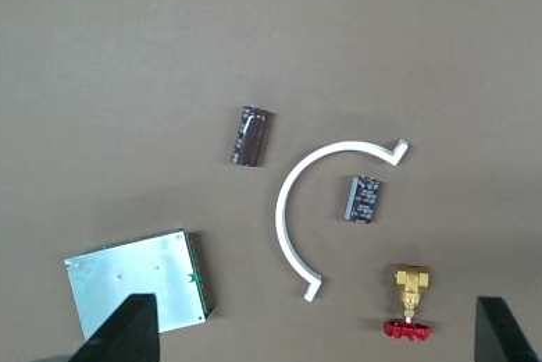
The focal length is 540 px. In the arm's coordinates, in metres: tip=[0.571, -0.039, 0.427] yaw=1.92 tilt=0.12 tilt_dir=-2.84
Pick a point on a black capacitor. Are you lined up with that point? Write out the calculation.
Black capacitor: at (364, 198)
Going straight down, the gripper lands at: (340, 189)
Gap right in the picture ≈ 0.026 m
Gap up in the picture ≈ -0.008 m
Picture right, in the arm's axes = (cos(yaw), sin(yaw)) = (cos(1.92), sin(1.92)) = (-0.342, 0.940)
Picture up, in the arm's axes = (-sin(yaw), cos(yaw)) = (-0.940, -0.342)
Move = gap right × picture right + gap up × picture up = 0.026 × (-0.342, 0.940) + (-0.008) × (-0.940, -0.342) = (-0.001, 0.027) m
Goal = tip + move = (0.571, -0.039) + (-0.001, 0.027) = (0.570, -0.012) m
Length of the move = √((-0.001)² + 0.027²) = 0.027 m
Lined up (within 0.02 m)? 0.027 ≥ 0.02, so no
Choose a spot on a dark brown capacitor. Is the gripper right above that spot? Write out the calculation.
Dark brown capacitor: at (250, 135)
Going straight down, the gripper lands at: (340, 189)
Gap right in the picture ≈ -0.095 m
Gap up in the picture ≈ 0.061 m
Picture right, in the arm's axes = (cos(yaw), sin(yaw)) = (cos(1.92), sin(1.92)) = (-0.342, 0.940)
Picture up, in the arm's axes = (-sin(yaw), cos(yaw)) = (-0.940, -0.342)
Move = gap right × picture right + gap up × picture up = -0.095 × (-0.342, 0.940) + 0.061 × (-0.940, -0.342) = (-0.025, -0.110) m
Goal = tip + move = (0.571, -0.039) + (-0.025, -0.110) = (0.546, -0.149) m
Length of the move = √((-0.025)² + (-0.110)²) = 0.113 m
Lined up (within 0.02 m)? 0.113 ≥ 0.02, so no
